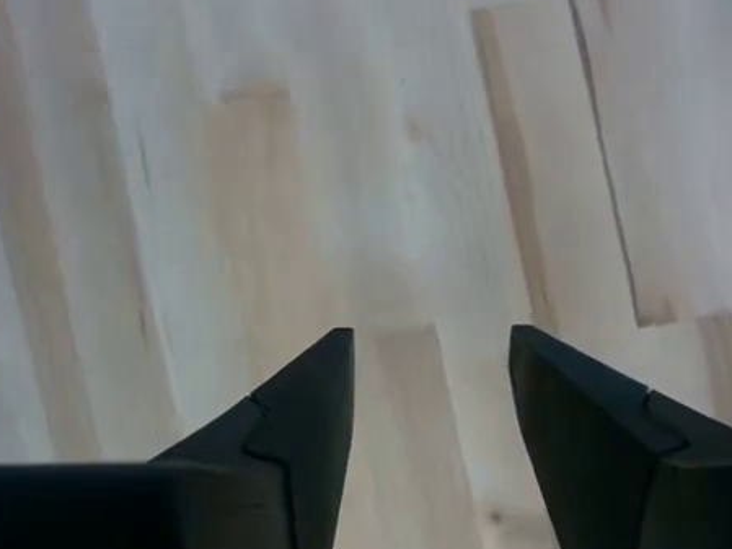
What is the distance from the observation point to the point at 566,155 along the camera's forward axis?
0.23 m

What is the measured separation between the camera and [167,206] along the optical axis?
265 millimetres

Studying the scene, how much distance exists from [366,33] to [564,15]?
0.09 meters

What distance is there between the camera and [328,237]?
0.25 m

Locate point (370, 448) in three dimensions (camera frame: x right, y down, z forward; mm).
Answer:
(3, 82, 253)

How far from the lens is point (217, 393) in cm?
26.5

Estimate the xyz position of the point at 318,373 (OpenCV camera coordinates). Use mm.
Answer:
(-7, 15, 83)

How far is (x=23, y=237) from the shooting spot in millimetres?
279

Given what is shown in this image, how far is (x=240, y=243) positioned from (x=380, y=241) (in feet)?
0.22

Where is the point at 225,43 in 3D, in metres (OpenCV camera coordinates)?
(-0.067, -0.111, 0.256)

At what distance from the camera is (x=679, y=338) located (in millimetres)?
226

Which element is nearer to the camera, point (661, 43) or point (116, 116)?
point (661, 43)

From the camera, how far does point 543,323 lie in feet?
0.78

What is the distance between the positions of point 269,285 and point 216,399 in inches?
2.47

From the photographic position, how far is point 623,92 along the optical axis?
0.741 ft

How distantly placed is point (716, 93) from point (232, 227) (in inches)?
8.92

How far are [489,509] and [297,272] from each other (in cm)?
14.2

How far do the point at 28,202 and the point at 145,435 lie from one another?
0.13 m

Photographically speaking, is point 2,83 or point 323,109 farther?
point 2,83

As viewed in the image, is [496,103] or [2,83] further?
[2,83]

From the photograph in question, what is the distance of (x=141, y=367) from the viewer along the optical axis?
271mm
